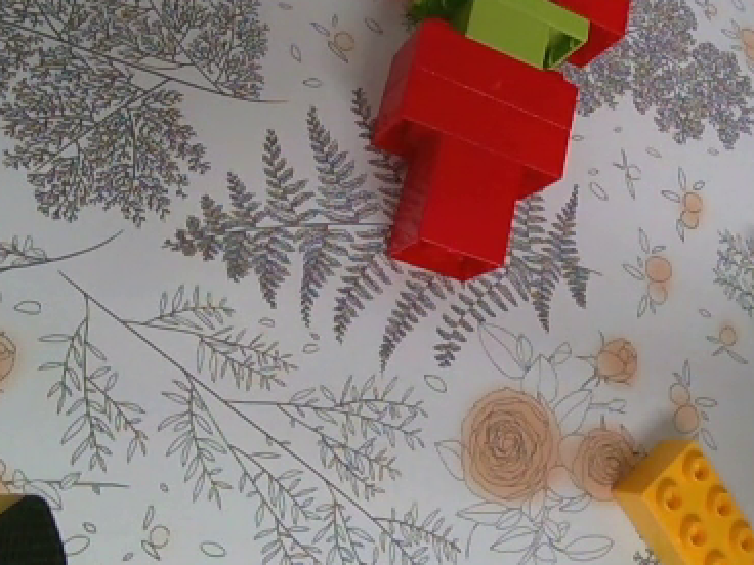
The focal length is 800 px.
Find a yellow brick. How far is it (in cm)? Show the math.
Position in the image: (701, 531)
Endpoints: (661, 564), (741, 509)
Size in the image = sqrt((741 - 661)**2 + (564 - 509)**2) = 97 px
Real size ~ 3.6 cm
Depth = focal length * real size / size in the image = 800 * 3.6 / 97 = 29.7 cm
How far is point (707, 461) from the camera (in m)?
0.295
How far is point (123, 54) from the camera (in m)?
0.265
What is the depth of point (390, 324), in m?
0.281
